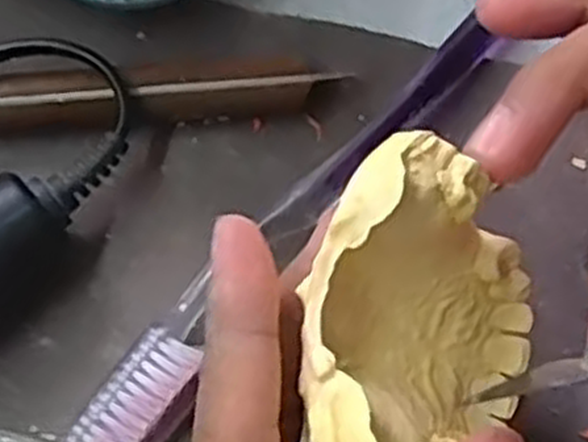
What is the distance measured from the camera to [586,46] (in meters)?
0.173

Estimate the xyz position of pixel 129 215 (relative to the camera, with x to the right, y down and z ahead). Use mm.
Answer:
(-43, -2, 237)

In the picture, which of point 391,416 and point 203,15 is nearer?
point 391,416

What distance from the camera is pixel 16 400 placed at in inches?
8.72

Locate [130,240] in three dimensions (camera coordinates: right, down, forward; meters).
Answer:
(-0.042, 0.005, 0.235)

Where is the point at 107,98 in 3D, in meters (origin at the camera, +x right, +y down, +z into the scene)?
(-0.048, -0.031, 0.230)

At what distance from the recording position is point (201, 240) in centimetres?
23.6

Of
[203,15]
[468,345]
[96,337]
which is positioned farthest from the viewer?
[203,15]

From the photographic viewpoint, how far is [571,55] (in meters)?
0.173

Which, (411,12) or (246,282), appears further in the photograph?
(411,12)

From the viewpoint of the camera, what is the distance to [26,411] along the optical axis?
220 mm

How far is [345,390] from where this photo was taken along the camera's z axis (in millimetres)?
161

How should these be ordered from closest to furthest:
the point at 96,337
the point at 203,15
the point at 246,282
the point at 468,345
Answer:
1. the point at 246,282
2. the point at 468,345
3. the point at 96,337
4. the point at 203,15

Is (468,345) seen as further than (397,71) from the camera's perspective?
No

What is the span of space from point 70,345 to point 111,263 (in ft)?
0.075

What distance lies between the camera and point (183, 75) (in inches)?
9.09

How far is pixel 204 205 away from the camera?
0.239 metres

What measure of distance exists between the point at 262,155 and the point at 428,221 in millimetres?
90

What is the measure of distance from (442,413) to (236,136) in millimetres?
100

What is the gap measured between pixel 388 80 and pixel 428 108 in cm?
1.8

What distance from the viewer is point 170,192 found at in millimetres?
239

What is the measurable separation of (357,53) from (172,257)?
0.248ft

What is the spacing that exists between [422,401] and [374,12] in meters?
0.124
